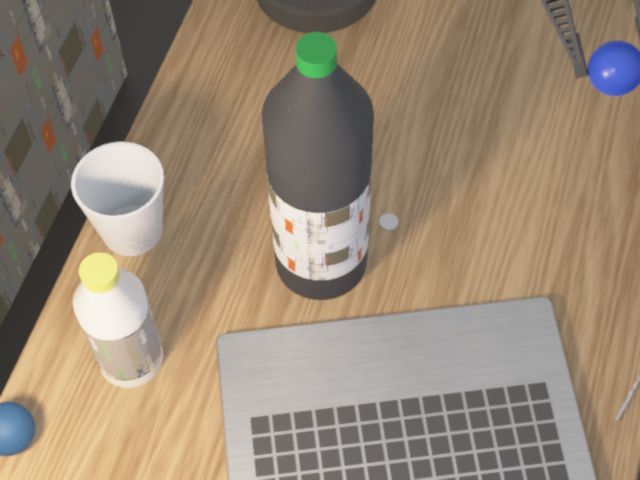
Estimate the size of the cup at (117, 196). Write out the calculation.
Actual span ≈ 10.7 cm
Endpoints: (117, 142), (117, 253)
Apparent span = 253 - 142 = 111 px
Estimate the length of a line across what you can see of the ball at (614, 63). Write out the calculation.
Actual span ≈ 4.1 cm
Endpoints: (614, 41), (614, 95)
Apparent span = 95 - 41 = 54 px
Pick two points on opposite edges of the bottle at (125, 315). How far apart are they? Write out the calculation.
Actual span ≈ 5.6 cm
Endpoints: (84, 332), (148, 306)
Apparent span = √((148 - 84)² + (332 - 306)²) = 69 px
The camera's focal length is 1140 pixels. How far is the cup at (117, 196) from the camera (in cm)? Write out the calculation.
Distance = focal length · actual span / apparent span = 1140 · 10.7 / 111 = 109.9 cm
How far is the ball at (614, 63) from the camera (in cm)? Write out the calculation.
Distance = focal length · actual span / apparent span = 1140 · 4.1 / 54 = 86.6 cm
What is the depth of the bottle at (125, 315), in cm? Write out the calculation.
Distance = focal length · actual span / apparent span = 1140 · 5.6 / 69 = 92.5 cm
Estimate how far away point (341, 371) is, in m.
1.023
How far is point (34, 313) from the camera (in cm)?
184.0
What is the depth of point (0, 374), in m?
1.787
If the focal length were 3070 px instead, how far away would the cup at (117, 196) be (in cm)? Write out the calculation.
Distance = focal length · actual span / apparent span = 3070 · 10.7 / 111 = 295.9 cm
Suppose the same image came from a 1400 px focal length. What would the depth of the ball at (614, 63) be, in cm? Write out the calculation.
Distance = focal length · actual span / apparent span = 1400 · 4.1 / 54 = 106.3 cm
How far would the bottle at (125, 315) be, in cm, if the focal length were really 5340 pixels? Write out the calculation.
Distance = focal length · actual span / apparent span = 5340 · 5.6 / 69 = 433.4 cm
